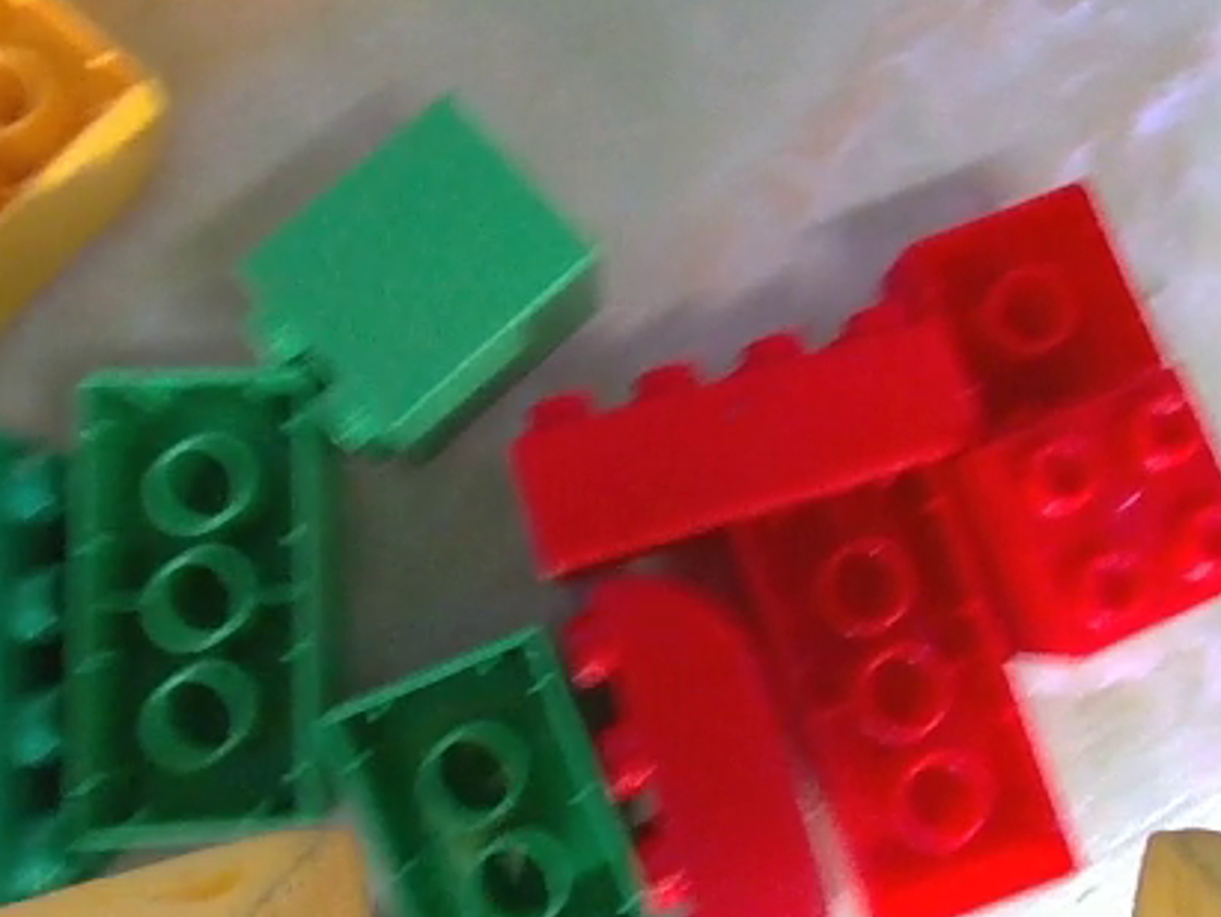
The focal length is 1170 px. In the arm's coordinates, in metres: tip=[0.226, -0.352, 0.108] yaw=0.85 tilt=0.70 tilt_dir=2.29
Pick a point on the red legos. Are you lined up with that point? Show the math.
Red legos: at (885, 543)
Spot straight below the gripper: (699, 758)
Offset right in the image ≈ 0.027 m
Offset up in the image ≈ 0.030 m
Image right, in the arm's axes = (cos(yaw), sin(yaw)) = (cos(0.85), sin(0.85)) = (0.660, 0.751)
Image up, in the arm's axes = (-sin(yaw), cos(yaw)) = (-0.751, 0.660)
Move = offset right × image right + offset up × image up = 0.027 × (0.660, 0.751) + 0.030 × (-0.751, 0.660) = (-0.005, 0.040) m
Goal = tip + move = (0.226, -0.352) + (-0.005, 0.040) = (0.221, -0.312) m
Distance to move = √((-0.005)² + 0.040²) = 0.040 m
Lined up (within 0.02 m)? 0.040 ≥ 0.02, so no
